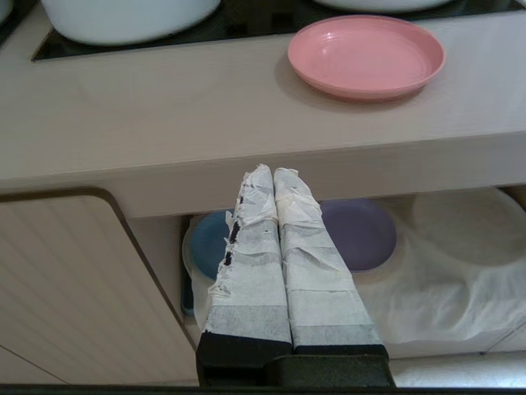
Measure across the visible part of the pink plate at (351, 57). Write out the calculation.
True size ≈ 19.7 cm
Edges: (289, 57), (445, 57)
Apparent size = 445 − 289 = 156 px
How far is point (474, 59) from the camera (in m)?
0.486
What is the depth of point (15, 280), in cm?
57.8
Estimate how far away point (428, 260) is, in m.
0.767
